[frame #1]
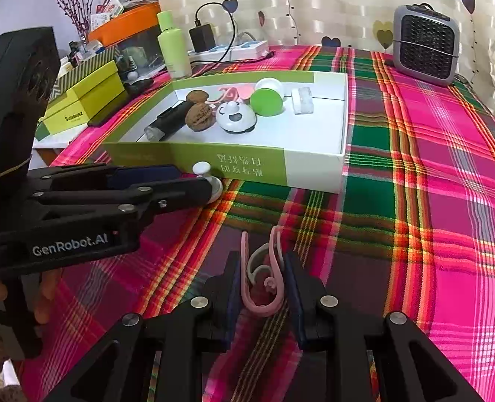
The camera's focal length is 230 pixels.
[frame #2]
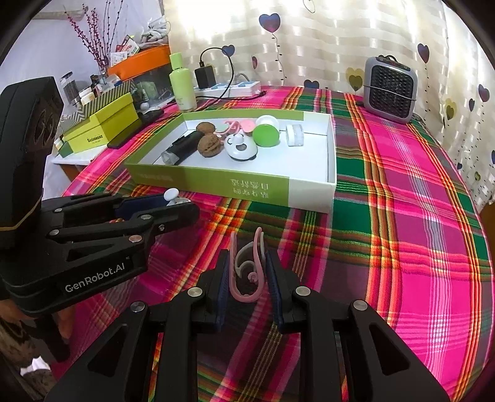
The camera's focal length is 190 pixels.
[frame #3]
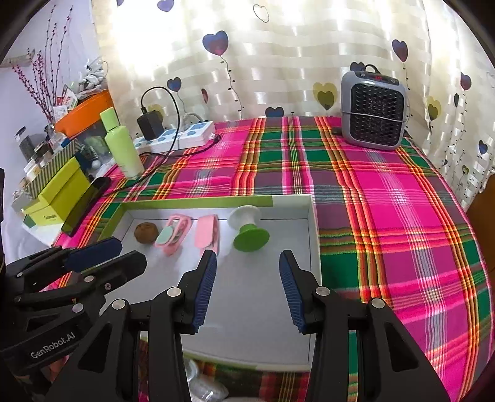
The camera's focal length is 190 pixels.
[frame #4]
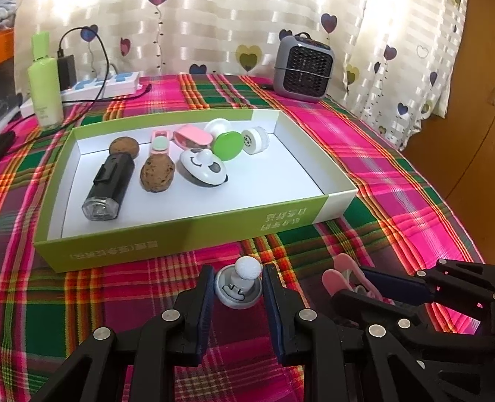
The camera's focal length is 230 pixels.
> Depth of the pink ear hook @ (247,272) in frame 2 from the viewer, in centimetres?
11.5 centimetres
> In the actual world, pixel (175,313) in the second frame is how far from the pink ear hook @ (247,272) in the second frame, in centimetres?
5.9 centimetres
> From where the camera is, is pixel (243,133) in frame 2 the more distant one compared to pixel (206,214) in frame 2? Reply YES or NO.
YES
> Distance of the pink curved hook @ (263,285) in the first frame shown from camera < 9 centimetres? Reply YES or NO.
NO
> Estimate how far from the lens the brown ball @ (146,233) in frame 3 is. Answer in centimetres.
19.4 centimetres
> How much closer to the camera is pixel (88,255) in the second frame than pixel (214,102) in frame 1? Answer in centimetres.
17.4 centimetres
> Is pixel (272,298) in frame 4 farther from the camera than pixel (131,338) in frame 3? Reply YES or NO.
YES
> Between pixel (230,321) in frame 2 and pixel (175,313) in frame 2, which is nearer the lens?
pixel (175,313) in frame 2
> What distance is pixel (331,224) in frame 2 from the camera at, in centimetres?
15.0 centimetres
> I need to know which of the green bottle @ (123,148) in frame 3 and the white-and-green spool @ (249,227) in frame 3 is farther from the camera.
the green bottle
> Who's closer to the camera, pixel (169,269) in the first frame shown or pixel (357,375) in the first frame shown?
pixel (357,375) in the first frame shown
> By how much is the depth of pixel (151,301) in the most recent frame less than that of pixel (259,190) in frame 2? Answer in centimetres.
4.5 centimetres
